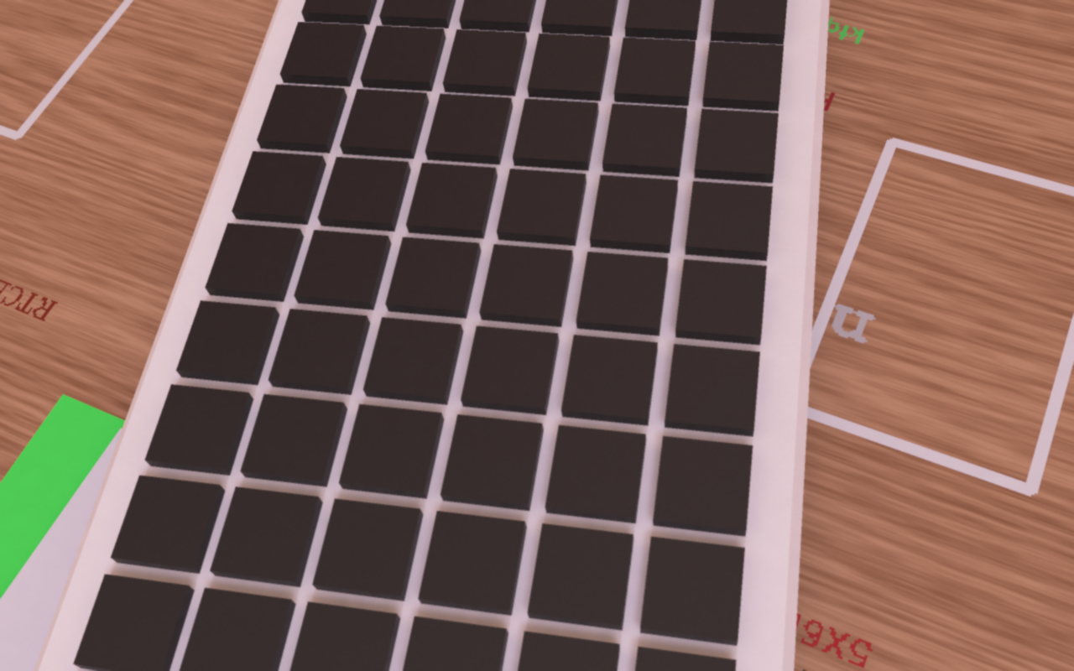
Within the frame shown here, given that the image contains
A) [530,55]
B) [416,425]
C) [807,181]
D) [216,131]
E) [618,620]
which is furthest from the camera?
[216,131]

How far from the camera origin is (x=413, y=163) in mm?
246

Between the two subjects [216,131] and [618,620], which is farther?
[216,131]

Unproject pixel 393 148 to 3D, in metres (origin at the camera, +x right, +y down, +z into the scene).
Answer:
(-0.031, -0.040, 0.245)

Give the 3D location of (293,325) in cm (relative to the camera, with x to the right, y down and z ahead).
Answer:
(-4.8, -0.2, 22.5)

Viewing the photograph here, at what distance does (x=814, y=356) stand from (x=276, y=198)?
0.116m

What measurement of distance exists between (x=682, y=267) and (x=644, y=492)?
0.157 ft

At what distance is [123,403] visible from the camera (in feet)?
0.797

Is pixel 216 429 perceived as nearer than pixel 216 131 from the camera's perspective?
Yes

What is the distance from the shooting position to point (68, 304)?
0.844ft

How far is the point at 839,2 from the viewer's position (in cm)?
27.9

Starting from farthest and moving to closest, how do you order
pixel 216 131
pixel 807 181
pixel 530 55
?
pixel 216 131 > pixel 530 55 > pixel 807 181

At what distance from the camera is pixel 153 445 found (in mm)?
215

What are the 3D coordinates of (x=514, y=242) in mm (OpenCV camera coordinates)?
(-5, -19, 233)

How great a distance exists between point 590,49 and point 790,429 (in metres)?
0.098

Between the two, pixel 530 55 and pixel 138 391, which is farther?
pixel 530 55

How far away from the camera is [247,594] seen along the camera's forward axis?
199 millimetres

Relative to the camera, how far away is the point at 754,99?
24.1 cm

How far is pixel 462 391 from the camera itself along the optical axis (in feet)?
0.702

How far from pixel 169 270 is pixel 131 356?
2.3cm

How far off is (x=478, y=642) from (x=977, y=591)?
9.0 centimetres

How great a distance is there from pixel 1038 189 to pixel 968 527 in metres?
0.081

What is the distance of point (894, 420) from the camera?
22.4cm
